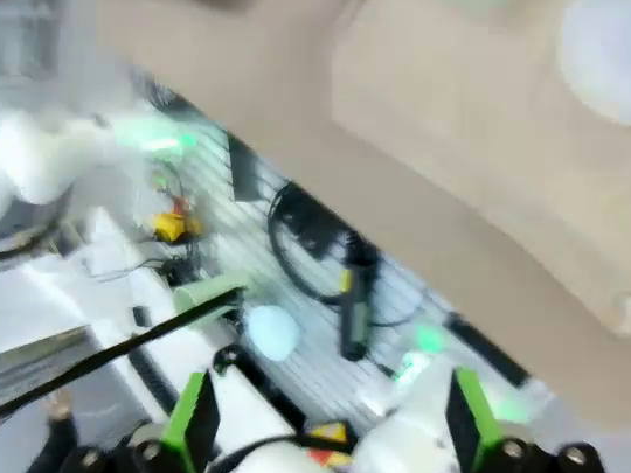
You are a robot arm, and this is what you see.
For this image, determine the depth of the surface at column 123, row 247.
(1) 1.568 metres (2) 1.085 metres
(2) 1.085 metres
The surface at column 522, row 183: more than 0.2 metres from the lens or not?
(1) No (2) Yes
(2) Yes
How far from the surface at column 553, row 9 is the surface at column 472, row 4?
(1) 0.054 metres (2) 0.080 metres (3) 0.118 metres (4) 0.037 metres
(2) 0.080 metres
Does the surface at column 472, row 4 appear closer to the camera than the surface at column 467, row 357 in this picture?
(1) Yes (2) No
(1) Yes
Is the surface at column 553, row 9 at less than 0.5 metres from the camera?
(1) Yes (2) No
(1) Yes
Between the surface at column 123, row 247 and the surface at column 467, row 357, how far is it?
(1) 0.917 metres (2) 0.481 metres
(1) 0.917 metres
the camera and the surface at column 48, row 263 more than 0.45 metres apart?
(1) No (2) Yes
(2) Yes
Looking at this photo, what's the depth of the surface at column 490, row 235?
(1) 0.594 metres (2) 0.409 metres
(2) 0.409 metres
